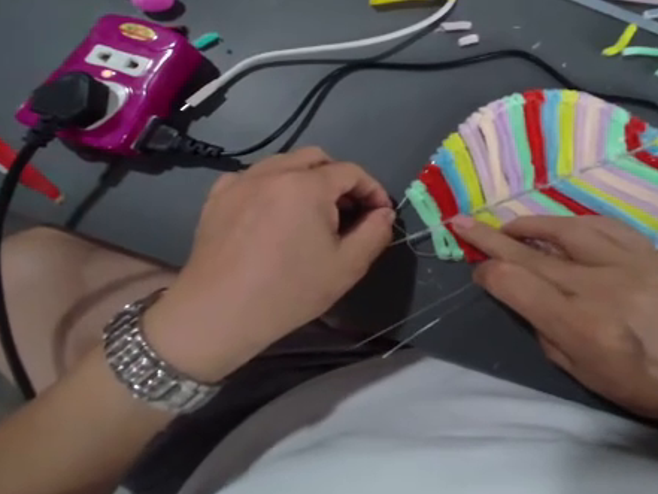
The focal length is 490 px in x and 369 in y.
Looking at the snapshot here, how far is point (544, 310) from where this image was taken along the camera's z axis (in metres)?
0.201

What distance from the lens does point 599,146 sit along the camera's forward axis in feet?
0.846

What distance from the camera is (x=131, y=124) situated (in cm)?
27.6

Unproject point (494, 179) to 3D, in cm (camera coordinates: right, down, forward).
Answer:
(9.6, -5.2, 26.7)

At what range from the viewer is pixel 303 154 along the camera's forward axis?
0.254 m

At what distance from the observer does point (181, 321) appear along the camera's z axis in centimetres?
21.1

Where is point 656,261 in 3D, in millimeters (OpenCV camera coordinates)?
(151, 9, 210)

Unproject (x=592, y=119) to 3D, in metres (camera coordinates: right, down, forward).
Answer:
(0.157, -0.100, 0.257)

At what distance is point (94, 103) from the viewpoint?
0.271 metres

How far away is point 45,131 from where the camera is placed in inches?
10.36

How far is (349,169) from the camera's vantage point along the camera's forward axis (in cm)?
23.9

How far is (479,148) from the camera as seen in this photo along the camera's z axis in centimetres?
26.7
